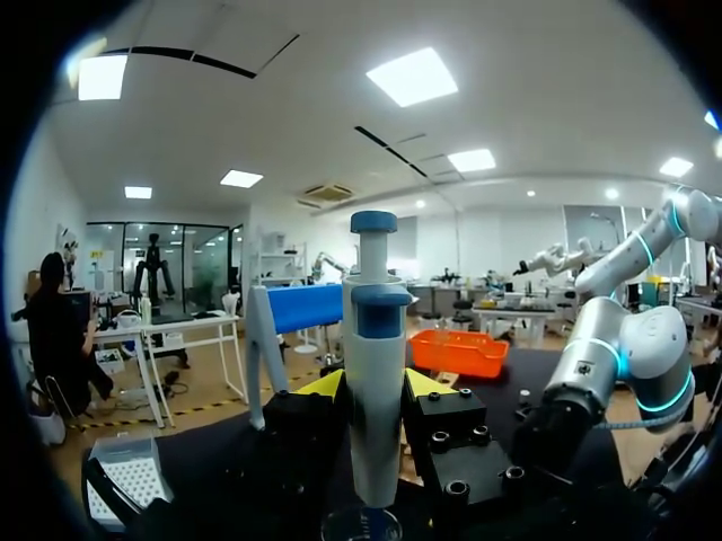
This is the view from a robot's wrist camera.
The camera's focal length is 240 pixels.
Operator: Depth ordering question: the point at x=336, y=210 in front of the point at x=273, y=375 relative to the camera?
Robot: No.
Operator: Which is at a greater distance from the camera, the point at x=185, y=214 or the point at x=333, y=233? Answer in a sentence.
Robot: The point at x=333, y=233 is the farther one.
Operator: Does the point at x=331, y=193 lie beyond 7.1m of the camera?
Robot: No.
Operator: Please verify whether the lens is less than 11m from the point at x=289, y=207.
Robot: Yes.
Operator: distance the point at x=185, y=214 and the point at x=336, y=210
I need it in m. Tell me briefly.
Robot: Around 3.66m, point to point.
